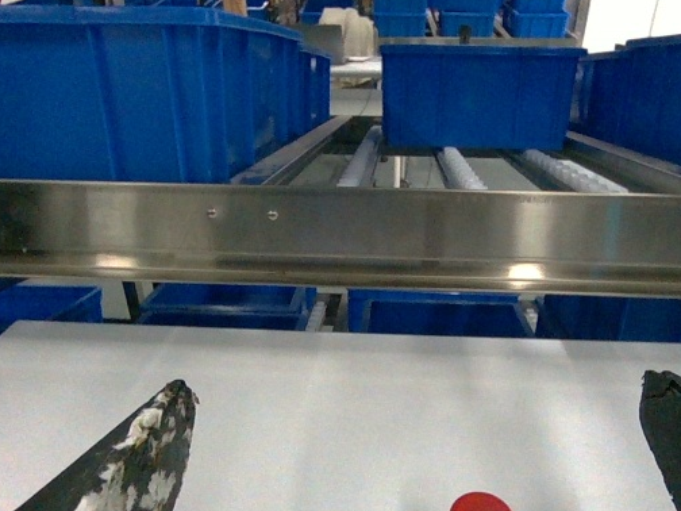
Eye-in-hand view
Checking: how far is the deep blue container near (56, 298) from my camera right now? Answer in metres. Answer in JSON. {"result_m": 1.323}
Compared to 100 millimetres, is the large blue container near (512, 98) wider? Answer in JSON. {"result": true}
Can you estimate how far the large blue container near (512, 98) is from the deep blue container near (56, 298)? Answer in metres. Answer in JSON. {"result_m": 1.149}
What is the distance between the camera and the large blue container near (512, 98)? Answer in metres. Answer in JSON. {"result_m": 0.925}
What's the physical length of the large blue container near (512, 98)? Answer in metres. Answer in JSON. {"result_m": 0.318}
